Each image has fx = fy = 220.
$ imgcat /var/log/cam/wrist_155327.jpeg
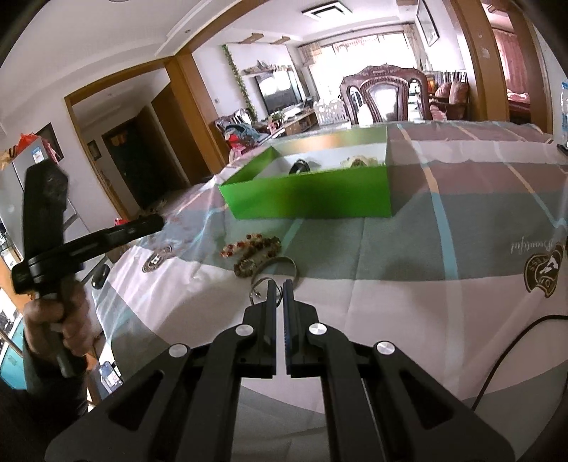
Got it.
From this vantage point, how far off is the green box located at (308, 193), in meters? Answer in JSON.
{"result_m": 0.295}

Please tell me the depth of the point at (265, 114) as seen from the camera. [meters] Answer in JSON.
{"result_m": 4.043}

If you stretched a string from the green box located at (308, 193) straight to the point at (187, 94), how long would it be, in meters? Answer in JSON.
{"result_m": 3.454}

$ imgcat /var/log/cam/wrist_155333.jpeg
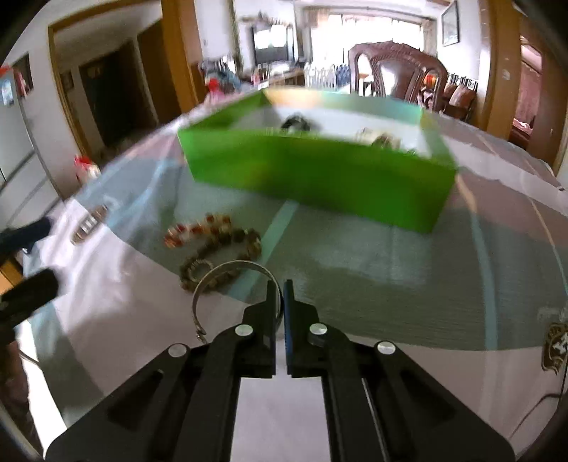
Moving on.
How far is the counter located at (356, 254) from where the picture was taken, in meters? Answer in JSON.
{"result_m": 0.167}

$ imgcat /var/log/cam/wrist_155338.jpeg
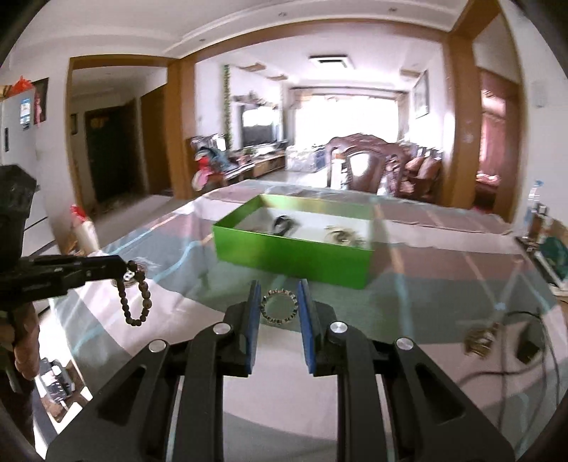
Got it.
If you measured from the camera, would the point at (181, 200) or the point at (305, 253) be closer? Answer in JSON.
{"result": "point at (305, 253)"}

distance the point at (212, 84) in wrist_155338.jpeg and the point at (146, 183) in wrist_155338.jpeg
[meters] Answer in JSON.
{"result_m": 2.305}

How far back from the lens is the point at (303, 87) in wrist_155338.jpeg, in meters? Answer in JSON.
{"result_m": 5.135}

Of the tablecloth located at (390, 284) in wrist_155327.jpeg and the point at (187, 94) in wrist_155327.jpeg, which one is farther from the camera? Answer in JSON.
{"result": "point at (187, 94) in wrist_155327.jpeg"}

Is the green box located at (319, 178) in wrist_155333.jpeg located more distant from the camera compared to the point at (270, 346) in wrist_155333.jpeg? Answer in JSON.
{"result": true}

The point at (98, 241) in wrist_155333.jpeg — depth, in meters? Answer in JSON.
{"result_m": 0.208}

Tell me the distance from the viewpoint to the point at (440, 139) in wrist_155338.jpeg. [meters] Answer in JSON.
{"result_m": 2.144}

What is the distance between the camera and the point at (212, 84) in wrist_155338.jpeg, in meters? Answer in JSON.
{"result_m": 3.165}

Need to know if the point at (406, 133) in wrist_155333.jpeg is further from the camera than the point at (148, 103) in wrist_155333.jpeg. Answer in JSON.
{"result": false}

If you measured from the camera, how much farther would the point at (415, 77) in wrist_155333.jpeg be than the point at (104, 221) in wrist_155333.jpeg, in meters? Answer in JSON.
{"result_m": 0.376}

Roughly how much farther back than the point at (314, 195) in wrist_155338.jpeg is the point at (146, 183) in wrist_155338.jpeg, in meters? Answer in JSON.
{"result_m": 2.942}

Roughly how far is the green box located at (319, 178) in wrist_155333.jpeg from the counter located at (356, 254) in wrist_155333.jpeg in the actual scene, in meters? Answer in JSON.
{"result_m": 0.071}

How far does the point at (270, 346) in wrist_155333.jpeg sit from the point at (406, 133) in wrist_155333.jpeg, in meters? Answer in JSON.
{"result_m": 0.338}

